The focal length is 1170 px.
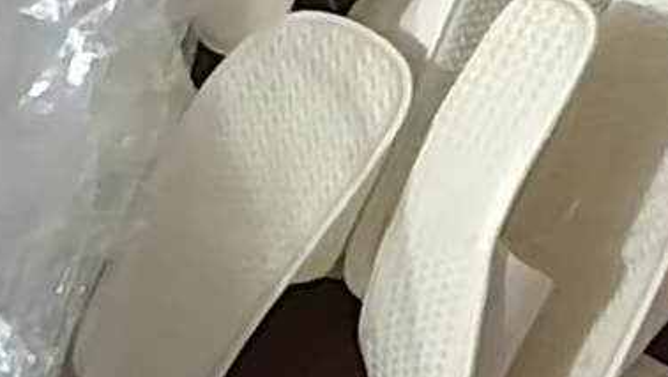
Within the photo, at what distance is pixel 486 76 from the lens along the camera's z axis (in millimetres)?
532

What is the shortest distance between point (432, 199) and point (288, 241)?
2.90 inches

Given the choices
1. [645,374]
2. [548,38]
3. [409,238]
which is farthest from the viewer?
[645,374]

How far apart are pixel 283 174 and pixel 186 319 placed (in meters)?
0.087

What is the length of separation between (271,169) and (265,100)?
0.034 meters

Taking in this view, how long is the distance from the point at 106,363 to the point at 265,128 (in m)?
0.141

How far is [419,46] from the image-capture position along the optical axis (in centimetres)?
57.3

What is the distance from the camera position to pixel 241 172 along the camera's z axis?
56.5cm

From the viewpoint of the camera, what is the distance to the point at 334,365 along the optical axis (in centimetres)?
61.0

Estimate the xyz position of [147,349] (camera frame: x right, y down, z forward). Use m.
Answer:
(-0.092, 0.080, 0.578)

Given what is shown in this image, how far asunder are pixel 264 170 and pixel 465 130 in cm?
10.1

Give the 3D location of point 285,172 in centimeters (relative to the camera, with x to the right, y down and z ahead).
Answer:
(-2.3, -0.8, 56.1)

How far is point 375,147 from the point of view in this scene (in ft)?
1.800

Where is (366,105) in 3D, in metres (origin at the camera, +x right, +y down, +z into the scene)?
(0.016, -0.040, 0.556)

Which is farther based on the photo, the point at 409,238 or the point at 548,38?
the point at 409,238

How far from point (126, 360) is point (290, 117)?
0.477 feet

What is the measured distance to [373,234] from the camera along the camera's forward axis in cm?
59.0

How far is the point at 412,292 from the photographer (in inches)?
21.78

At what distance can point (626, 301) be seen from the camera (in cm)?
55.0

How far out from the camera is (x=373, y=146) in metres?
0.548

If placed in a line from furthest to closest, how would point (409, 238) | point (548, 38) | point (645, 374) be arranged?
point (645, 374)
point (409, 238)
point (548, 38)

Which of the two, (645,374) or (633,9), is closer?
(633,9)

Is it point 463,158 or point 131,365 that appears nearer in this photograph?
point 463,158
